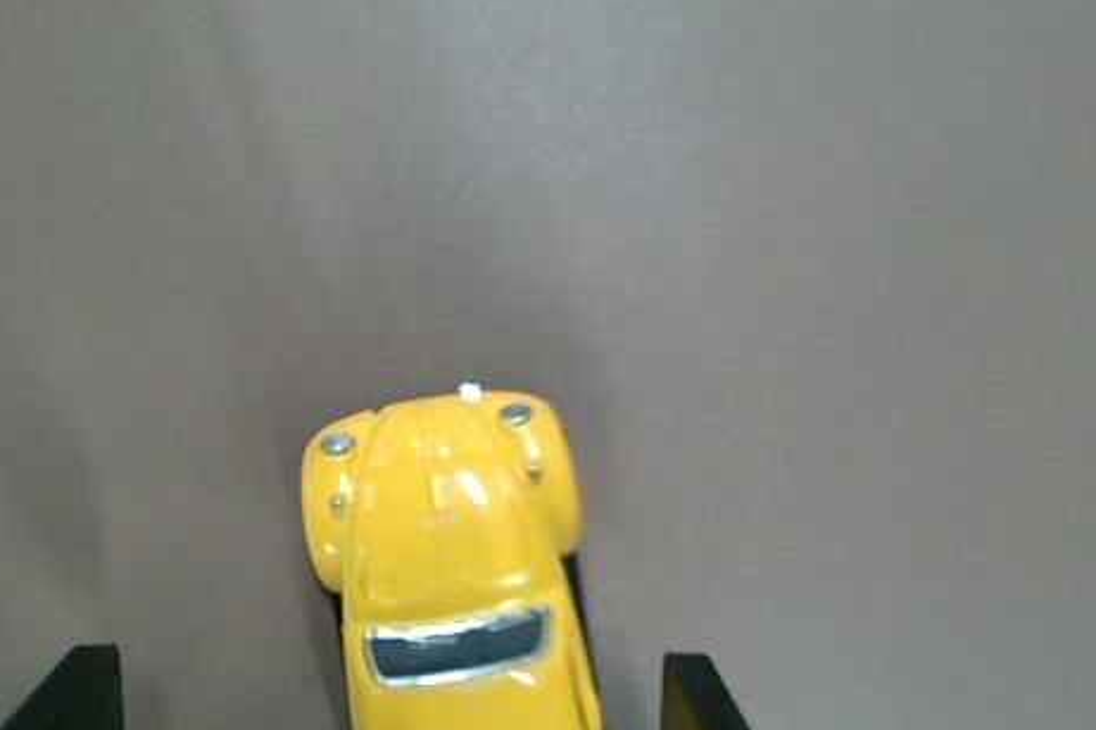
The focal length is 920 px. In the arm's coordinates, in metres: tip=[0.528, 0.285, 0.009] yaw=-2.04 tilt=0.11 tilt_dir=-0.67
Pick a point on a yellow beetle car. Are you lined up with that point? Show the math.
Yellow beetle car: pixel (441, 505)
Spot straight below the gripper: (399, 671)
Offset right in the picture ≈ 0.008 m
Offset up in the picture ≈ 0.032 m
Picture right, in the arm's axes = (cos(yaw), sin(yaw)) = (cos(-2.04), sin(-2.04)) = (-0.452, -0.892)
Picture up, in the arm's axes = (-sin(yaw), cos(yaw)) = (0.892, -0.452)
Move = offset right × picture right + offset up × picture up = 0.008 × (-0.452, -0.892) + 0.032 × (0.892, -0.452) = (0.025, -0.022) m
Target = tip + move = (0.528, 0.285) + (0.025, -0.022) = (0.553, 0.263) m
Distance to move = √(0.025² + (-0.022)²) = 0.033 m
Lined up (within 0.02 m)? 0.033 ≥ 0.02, so no
